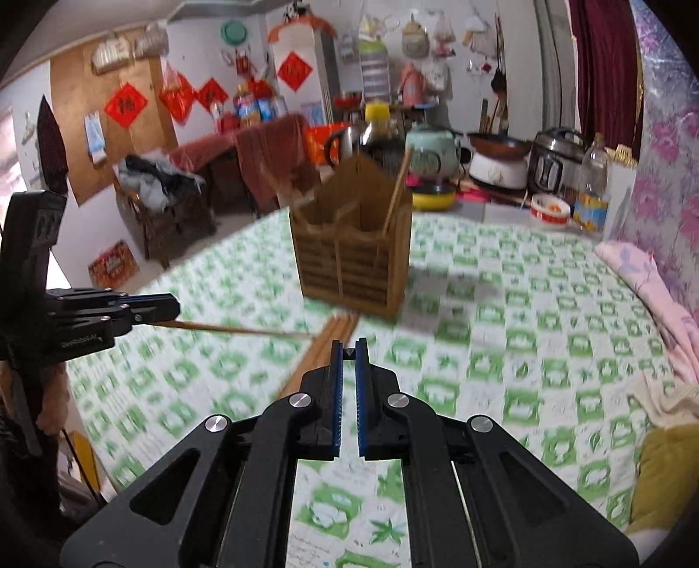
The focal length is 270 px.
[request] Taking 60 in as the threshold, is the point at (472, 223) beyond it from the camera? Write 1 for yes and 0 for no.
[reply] 0
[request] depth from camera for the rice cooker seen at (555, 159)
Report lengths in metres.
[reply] 0.630 m
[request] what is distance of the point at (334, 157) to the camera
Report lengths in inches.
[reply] 45.8 in
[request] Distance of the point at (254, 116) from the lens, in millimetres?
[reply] 1620 mm
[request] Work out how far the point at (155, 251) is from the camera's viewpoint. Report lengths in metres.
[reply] 1.827 m
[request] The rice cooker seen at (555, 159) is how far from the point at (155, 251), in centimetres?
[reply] 261.0 cm
